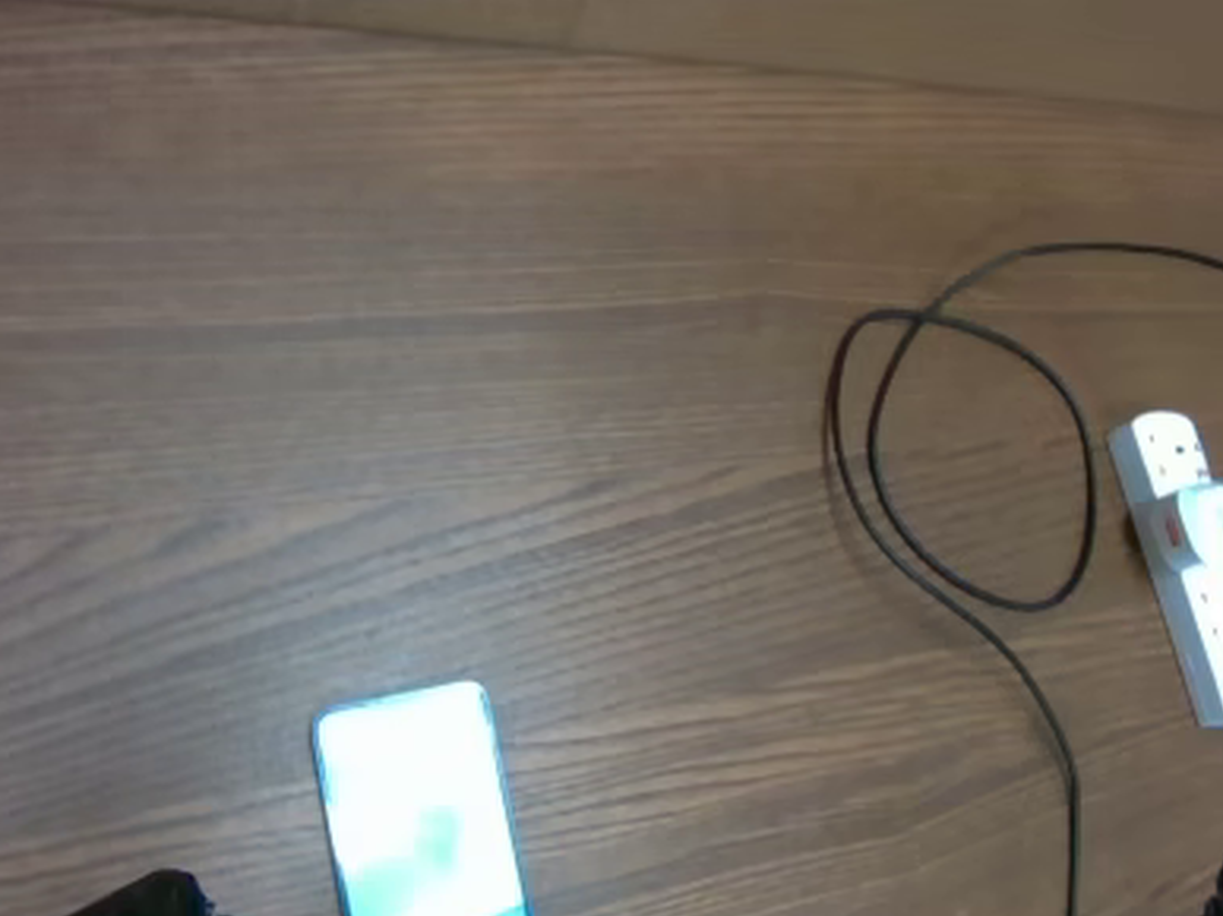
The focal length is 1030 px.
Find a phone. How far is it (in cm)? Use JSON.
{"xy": [434, 895], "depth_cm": 44.0}
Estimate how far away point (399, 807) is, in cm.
44.3
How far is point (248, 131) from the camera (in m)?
0.495
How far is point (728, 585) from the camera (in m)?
0.544
